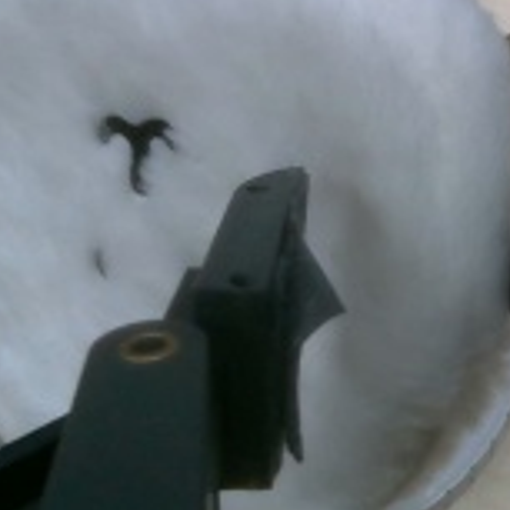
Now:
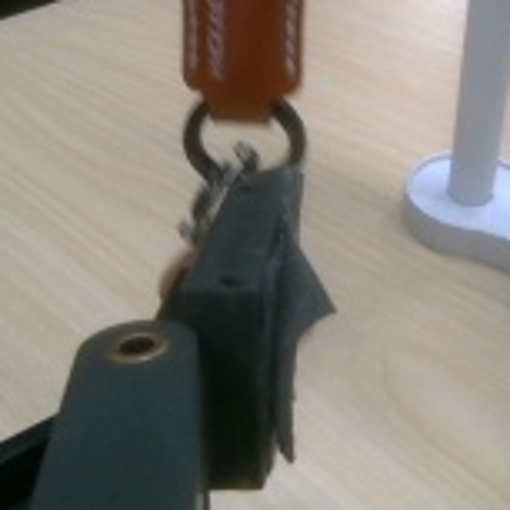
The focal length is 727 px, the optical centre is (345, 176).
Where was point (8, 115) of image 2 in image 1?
out of view
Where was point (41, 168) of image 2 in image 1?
out of view
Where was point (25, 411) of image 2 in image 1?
out of view
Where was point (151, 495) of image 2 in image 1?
on the gripper
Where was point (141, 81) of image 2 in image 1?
out of view
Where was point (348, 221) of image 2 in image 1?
out of view
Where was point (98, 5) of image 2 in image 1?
out of view
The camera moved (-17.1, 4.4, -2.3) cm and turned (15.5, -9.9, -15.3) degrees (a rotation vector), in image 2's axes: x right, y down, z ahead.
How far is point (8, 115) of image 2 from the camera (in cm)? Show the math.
Same point in image 1: out of view, so can't triangulate
Depth by eye ≈ 38.4 cm
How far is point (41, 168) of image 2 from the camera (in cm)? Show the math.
Same point in image 1: out of view, so can't triangulate
Depth by eye ≈ 34.7 cm
